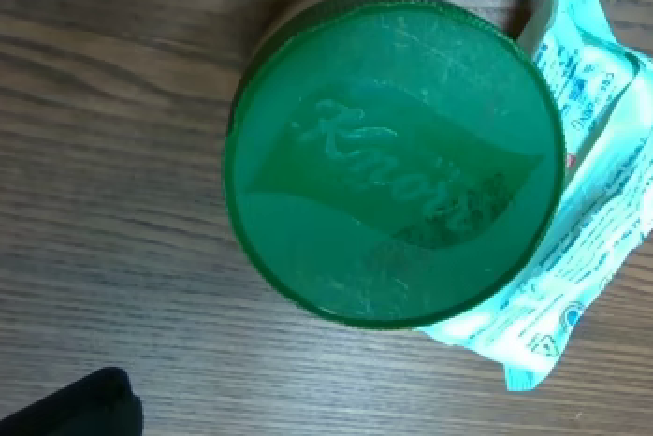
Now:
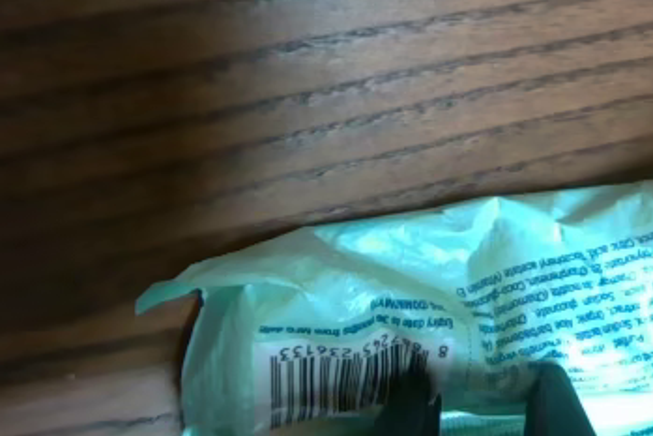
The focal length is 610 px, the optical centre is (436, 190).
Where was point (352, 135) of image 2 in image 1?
out of view
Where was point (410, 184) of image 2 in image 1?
out of view
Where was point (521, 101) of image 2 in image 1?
out of view
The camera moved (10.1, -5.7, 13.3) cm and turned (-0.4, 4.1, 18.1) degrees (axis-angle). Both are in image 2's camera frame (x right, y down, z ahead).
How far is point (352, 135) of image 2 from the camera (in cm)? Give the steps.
In image 1: out of view, so can't triangulate
Depth by eye: about 9.8 cm
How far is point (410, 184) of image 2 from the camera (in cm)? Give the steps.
In image 1: out of view, so can't triangulate
Depth by eye: about 10.3 cm
